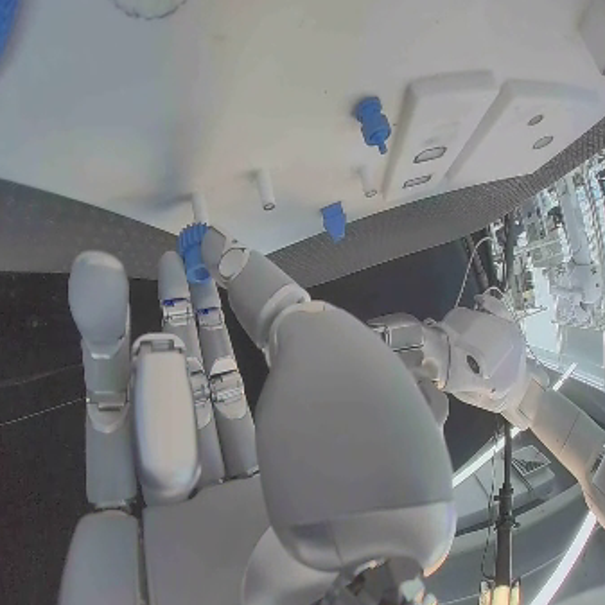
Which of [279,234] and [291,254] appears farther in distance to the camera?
[291,254]

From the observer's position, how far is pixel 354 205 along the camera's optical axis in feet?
0.773

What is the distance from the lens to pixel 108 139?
0.229ft

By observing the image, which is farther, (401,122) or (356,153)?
(356,153)

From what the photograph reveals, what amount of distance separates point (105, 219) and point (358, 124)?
0.155m

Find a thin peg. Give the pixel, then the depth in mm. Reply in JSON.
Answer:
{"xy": [263, 187], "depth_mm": 138}

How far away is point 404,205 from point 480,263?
0.597m

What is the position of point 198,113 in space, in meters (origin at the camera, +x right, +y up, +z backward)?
(-0.040, 0.064, -0.083)

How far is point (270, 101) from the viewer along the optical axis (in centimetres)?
9.2

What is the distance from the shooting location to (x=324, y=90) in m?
0.095

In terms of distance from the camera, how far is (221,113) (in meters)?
0.089

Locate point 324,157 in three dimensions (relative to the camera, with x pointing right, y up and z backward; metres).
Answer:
(0.015, 0.073, -0.144)

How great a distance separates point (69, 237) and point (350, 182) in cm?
20.5

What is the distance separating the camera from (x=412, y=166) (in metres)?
0.161

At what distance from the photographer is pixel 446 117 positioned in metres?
0.114

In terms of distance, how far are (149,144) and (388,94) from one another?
114mm

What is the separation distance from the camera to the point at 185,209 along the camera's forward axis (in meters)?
0.143
